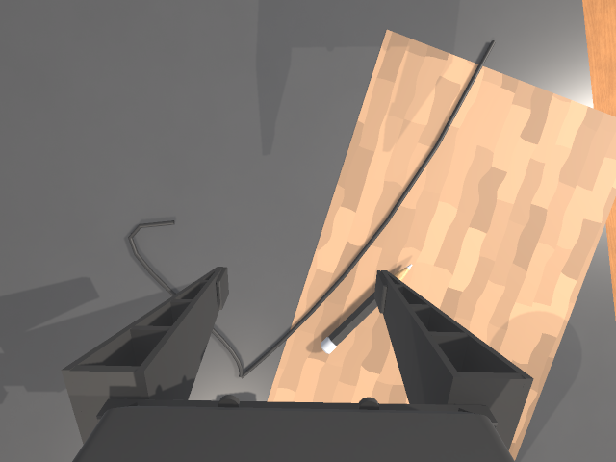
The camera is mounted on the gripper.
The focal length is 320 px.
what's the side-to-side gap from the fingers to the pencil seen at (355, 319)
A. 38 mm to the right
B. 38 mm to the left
A
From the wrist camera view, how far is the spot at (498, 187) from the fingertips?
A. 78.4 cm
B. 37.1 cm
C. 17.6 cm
C
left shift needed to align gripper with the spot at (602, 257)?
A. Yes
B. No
B
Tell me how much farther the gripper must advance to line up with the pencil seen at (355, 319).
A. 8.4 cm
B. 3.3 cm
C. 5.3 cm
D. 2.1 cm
C
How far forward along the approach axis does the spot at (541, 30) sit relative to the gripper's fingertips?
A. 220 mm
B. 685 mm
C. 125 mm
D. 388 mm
C
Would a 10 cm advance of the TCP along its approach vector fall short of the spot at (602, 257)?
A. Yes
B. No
B
